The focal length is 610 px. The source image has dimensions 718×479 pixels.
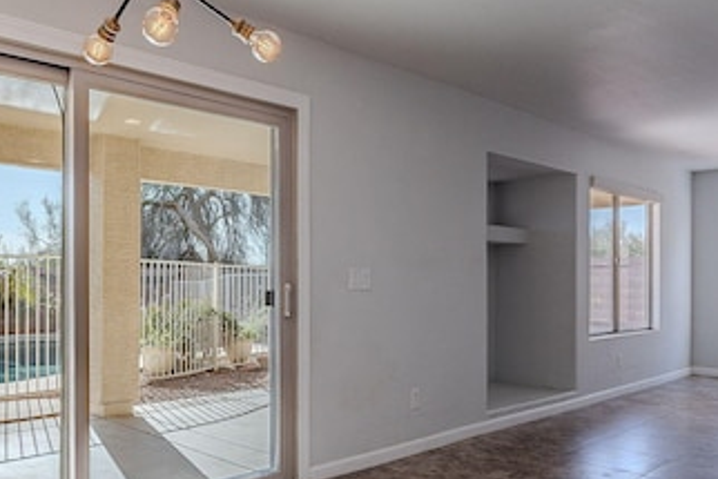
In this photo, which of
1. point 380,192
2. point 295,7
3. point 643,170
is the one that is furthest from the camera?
point 643,170

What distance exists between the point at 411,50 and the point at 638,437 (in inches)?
129

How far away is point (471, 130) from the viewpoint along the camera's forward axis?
4904mm

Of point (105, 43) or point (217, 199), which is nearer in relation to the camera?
point (105, 43)

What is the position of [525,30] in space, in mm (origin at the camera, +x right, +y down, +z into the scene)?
(863, -1132, 3696)

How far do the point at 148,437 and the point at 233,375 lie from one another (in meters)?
0.61

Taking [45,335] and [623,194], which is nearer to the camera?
[45,335]

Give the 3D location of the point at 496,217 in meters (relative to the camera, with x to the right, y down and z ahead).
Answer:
(1.34, -0.20, 6.74)

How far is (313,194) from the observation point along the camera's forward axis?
359cm

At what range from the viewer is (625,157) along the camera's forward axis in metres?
6.97

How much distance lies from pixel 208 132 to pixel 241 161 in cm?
25

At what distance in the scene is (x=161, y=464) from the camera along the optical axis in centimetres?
314

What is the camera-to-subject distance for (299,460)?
3.40 meters

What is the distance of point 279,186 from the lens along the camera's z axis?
3502 mm

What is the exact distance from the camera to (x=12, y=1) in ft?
7.75

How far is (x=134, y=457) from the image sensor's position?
307cm

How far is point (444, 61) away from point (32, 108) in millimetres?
2554

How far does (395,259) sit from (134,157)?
184cm

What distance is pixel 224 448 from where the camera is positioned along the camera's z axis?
11.3ft

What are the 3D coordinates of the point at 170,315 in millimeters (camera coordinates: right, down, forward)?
(-1055, 422, 3259)

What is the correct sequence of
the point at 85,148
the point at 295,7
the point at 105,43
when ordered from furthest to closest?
the point at 295,7 → the point at 85,148 → the point at 105,43

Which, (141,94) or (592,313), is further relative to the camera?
(592,313)

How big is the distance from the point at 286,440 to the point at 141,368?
0.92 metres
